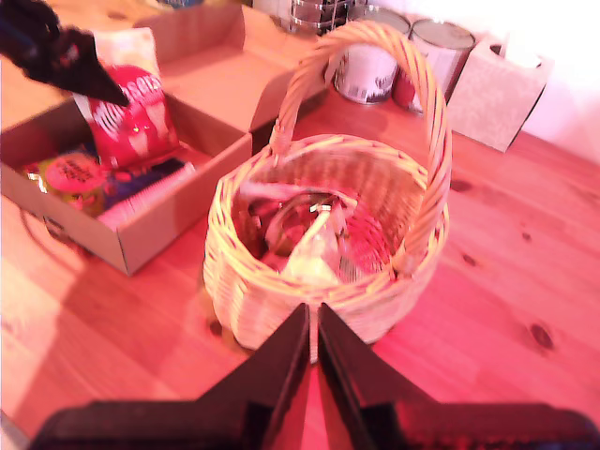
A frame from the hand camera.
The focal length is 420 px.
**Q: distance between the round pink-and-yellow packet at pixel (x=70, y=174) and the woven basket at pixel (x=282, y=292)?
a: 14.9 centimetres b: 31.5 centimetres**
b: 31.5 centimetres

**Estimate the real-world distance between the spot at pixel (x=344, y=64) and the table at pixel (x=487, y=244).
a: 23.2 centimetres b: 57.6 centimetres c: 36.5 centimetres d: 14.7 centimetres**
c: 36.5 centimetres

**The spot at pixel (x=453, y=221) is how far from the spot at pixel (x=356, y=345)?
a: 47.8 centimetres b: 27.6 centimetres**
a: 47.8 centimetres

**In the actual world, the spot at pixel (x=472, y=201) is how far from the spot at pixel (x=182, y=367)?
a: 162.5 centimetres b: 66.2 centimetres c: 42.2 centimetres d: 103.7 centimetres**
c: 42.2 centimetres

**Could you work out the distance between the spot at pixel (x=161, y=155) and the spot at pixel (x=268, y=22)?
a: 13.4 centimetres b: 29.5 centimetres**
b: 29.5 centimetres

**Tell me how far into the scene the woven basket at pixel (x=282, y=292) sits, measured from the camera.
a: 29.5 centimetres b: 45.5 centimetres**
a: 29.5 centimetres

